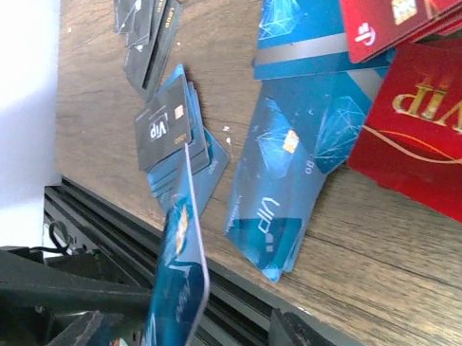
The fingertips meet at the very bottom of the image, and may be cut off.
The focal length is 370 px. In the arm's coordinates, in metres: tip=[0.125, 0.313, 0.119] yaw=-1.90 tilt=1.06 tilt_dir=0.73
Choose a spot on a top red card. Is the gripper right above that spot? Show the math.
Top red card: at (386, 7)
Going straight down, the gripper lands at: (189, 334)
Offset right in the image ≈ -0.001 m
Offset up in the image ≈ 0.113 m
Image right, in the arm's axes = (cos(yaw), sin(yaw)) = (cos(-1.90), sin(-1.90)) = (-0.323, -0.946)
Image up, in the arm's axes = (-sin(yaw), cos(yaw)) = (0.946, -0.323)
Move = offset right × image right + offset up × image up = -0.001 × (-0.323, -0.946) + 0.113 × (0.946, -0.323) = (0.107, -0.036) m
New position = tip + move = (0.125, 0.313) + (0.107, -0.036) = (0.232, 0.277) m
Distance to move = √(0.107² + (-0.036)²) = 0.113 m
Lined up (within 0.02 m)? 0.113 ≥ 0.02, so no
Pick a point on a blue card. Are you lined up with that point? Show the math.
Blue card: at (308, 118)
Going straight down, the gripper lands at: (189, 334)
Offset right in the image ≈ -0.043 m, after correcting for the viewing angle (in raw pixels, the point is right of the landing spot)
Offset up in the image ≈ 0.076 m
Image right, in the arm's axes = (cos(yaw), sin(yaw)) = (cos(-1.90), sin(-1.90)) = (-0.323, -0.946)
Image up, in the arm's axes = (-sin(yaw), cos(yaw)) = (0.946, -0.323)
Move = offset right × image right + offset up × image up = -0.043 × (-0.323, -0.946) + 0.076 × (0.946, -0.323) = (0.086, 0.016) m
New position = tip + move = (0.125, 0.313) + (0.086, 0.016) = (0.211, 0.329) m
Distance to move = √(0.086² + 0.016²) = 0.087 m
Lined up (within 0.02 m)? 0.087 ≥ 0.02, so no
